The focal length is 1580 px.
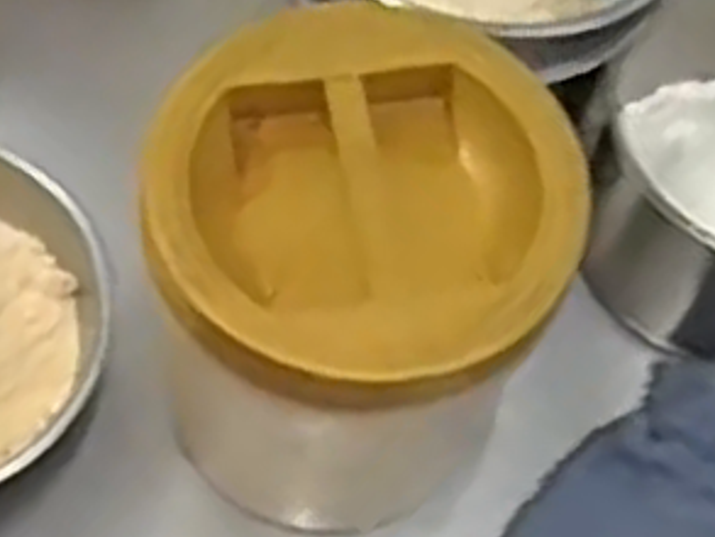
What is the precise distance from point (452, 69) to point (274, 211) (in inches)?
3.03

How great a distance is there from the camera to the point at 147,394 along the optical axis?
63.8 centimetres

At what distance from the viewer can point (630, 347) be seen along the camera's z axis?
67.2cm

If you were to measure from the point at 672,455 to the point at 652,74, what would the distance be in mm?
170

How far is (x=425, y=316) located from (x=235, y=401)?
0.537 feet

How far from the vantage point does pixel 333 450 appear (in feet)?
2.073

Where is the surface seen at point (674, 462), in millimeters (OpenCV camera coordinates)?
(121, 75, 619)

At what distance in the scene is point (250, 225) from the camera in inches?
20.36

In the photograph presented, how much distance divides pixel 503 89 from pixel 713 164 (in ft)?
0.461

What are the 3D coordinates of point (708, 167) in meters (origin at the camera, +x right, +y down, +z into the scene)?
(0.136, -0.039, 0.636)

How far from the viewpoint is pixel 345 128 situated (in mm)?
525

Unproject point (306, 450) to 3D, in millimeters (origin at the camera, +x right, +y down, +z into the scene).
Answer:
(-21, 73, 631)

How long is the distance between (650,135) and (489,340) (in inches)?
8.25

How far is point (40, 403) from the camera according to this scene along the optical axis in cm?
59.7

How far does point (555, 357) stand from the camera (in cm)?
66.4

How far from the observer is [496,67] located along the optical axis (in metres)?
0.531

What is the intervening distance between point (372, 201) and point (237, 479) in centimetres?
16.2

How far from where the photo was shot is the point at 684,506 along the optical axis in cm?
61.4
